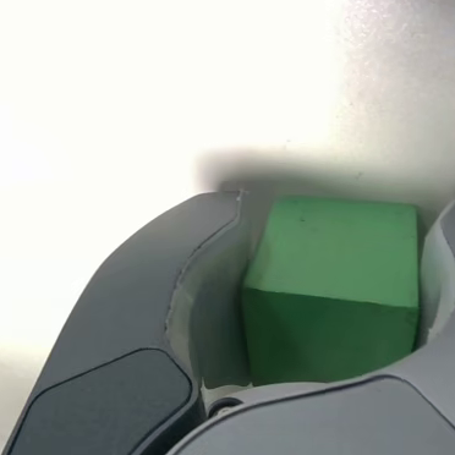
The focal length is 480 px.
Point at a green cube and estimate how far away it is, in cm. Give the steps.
Position in the image: (333, 278)
Edges: (242, 291), (418, 291)
Apparent span = 418 − 242 = 176 px
Actual span ≈ 3.8 cm
Distance from the camera = focal length × actual span / apparent span = 480 × 3.8 / 176 = 10.4 cm
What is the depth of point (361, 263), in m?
0.110
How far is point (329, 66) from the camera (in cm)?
11.5
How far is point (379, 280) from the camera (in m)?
0.106
